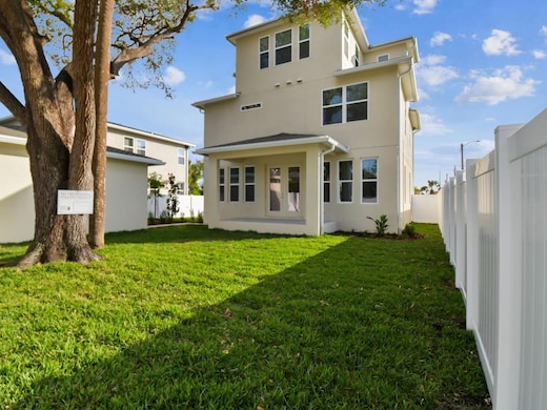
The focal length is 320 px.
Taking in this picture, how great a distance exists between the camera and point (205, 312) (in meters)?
3.79

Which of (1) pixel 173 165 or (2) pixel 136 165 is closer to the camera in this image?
(2) pixel 136 165

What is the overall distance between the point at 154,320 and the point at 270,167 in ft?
33.8

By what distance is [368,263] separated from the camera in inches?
253

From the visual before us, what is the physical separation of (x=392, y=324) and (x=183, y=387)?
2.26 meters

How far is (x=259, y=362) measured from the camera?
8.94ft

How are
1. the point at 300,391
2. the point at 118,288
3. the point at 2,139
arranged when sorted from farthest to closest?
the point at 2,139
the point at 118,288
the point at 300,391

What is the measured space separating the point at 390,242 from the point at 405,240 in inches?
34.2

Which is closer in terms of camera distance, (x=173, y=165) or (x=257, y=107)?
(x=257, y=107)

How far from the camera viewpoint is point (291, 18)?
896 cm

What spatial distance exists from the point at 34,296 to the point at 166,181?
16.8 meters

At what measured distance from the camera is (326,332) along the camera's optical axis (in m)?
3.28

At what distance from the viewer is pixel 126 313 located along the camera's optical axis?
147 inches

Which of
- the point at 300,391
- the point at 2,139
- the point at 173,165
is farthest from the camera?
the point at 173,165

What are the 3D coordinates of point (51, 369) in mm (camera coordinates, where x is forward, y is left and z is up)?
(2591, 1826, -1349)

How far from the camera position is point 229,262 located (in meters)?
6.50

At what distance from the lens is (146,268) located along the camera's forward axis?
5.88 m

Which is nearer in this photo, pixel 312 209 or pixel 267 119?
pixel 312 209

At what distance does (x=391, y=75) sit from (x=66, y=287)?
11.1 metres

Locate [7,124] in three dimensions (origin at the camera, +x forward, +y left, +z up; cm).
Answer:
(1768, 1508, 457)

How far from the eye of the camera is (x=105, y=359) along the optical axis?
9.00 feet

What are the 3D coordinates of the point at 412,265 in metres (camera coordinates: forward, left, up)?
(6.35, -2.74, -1.19)

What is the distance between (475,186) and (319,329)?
6.75 ft
